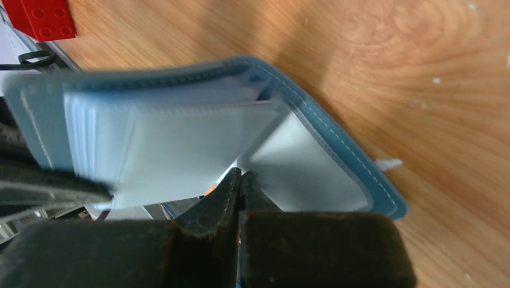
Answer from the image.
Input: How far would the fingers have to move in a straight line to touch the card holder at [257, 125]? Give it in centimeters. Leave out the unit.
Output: 4.4
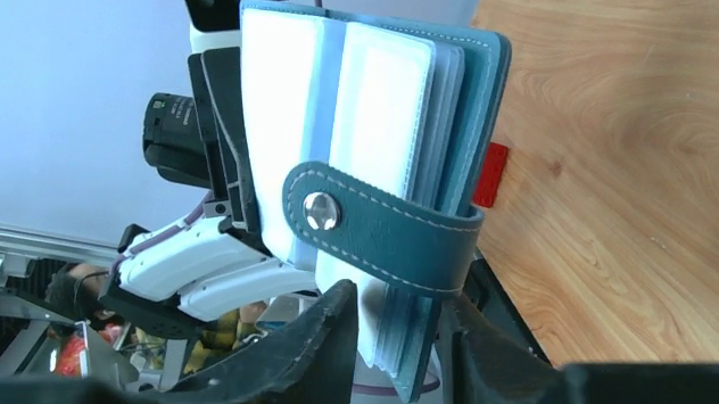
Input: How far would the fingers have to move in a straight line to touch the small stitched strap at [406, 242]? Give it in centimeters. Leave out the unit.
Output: 3.7
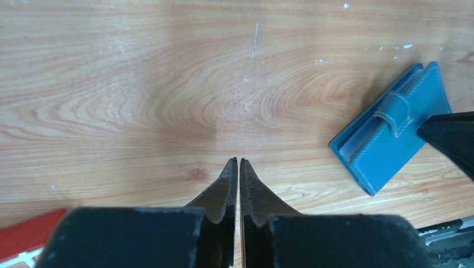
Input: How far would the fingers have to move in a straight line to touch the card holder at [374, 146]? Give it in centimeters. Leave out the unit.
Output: 11.0
